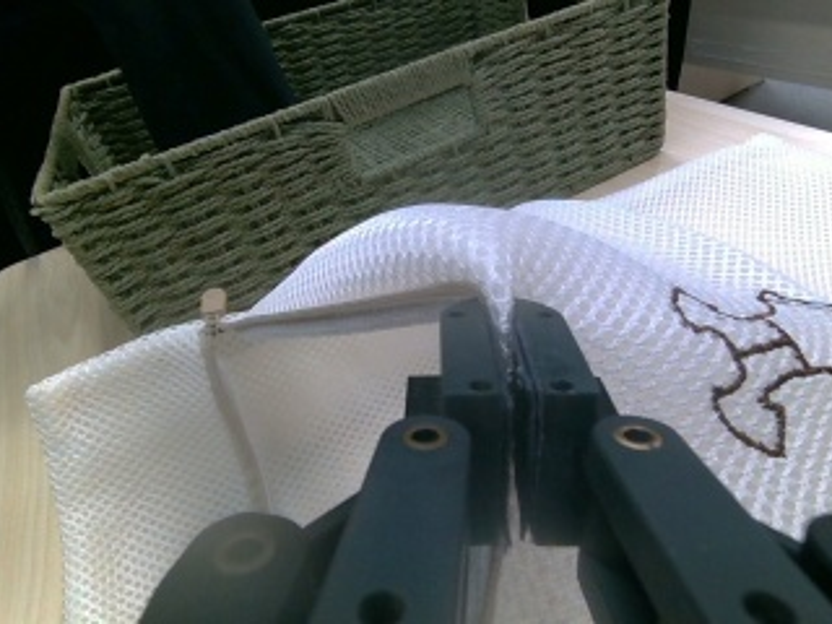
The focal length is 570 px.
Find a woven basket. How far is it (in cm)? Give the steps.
Pixel: (471, 105)
Endpoints: (53, 228), (663, 36)
Span in pixels = √((663 - 53)² + (228 - 36)²) = 640 px
Physical span ≈ 37.4 cm
Depth = focal length · physical span / span in pixels = 570 · 37.4 / 640 = 33.3 cm
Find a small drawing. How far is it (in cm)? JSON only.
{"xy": [781, 354], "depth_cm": 18.2}
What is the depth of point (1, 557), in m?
0.26
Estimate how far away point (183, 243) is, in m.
0.30
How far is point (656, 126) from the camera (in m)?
0.40
